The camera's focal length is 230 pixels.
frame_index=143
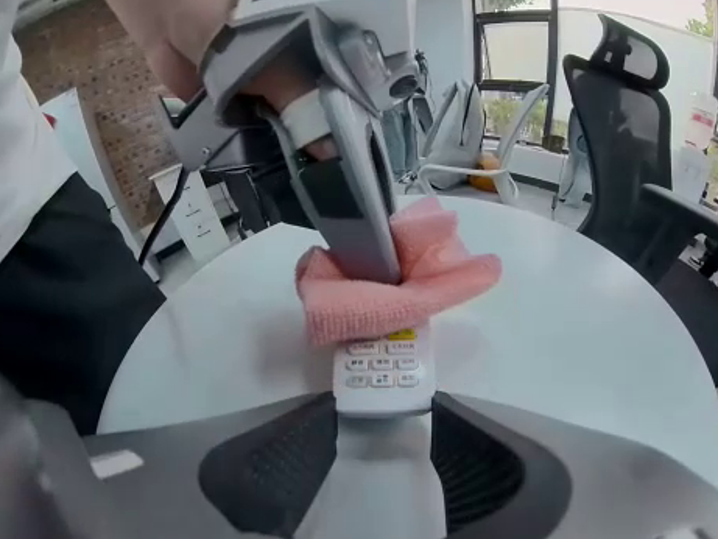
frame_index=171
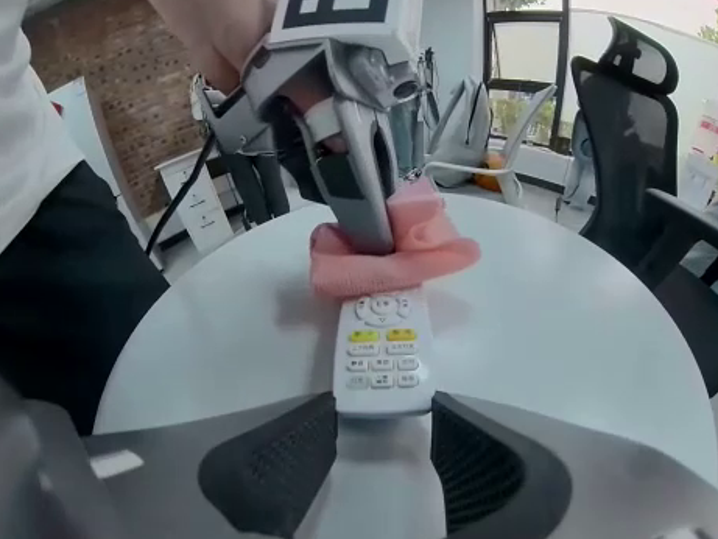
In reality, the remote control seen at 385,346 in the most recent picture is 45 mm wide.
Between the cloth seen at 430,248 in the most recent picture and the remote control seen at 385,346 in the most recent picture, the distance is 71 mm.
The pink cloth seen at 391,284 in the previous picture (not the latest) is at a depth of 129 mm.
